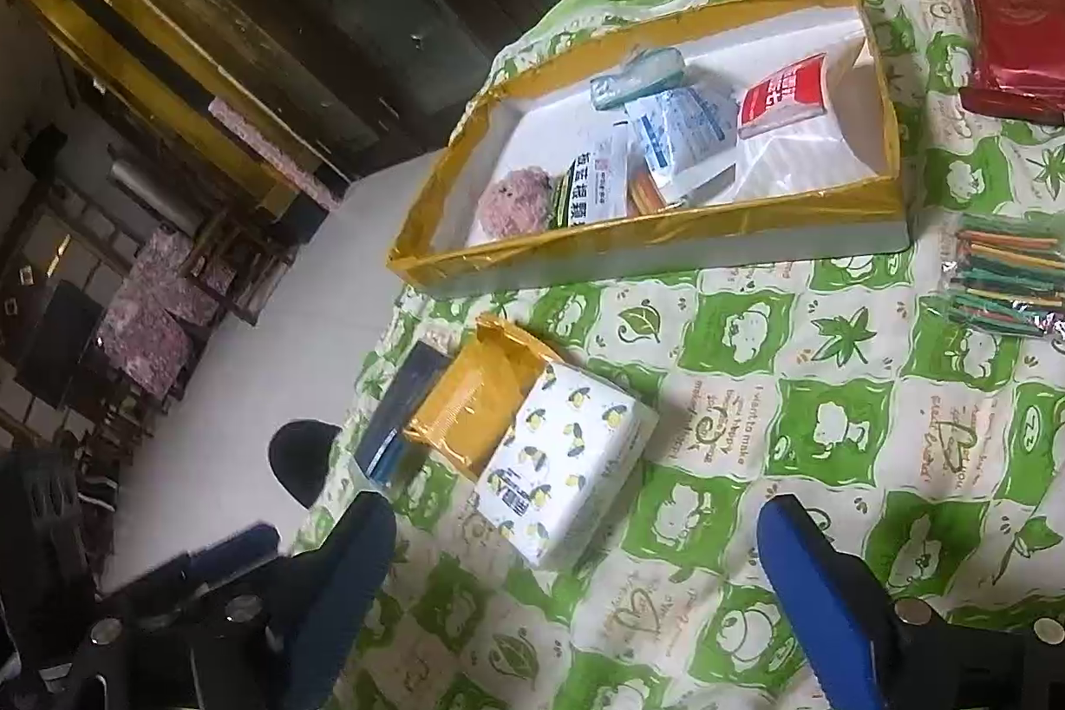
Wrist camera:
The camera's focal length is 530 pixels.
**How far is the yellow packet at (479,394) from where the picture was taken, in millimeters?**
Its depth is about 244 millimeters.

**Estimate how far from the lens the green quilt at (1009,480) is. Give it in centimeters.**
Around 11.9 centimeters.

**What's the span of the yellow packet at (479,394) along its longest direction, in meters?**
0.072 meters, roughly.

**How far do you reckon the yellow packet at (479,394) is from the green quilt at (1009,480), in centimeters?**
It comes to 21.7 centimeters.

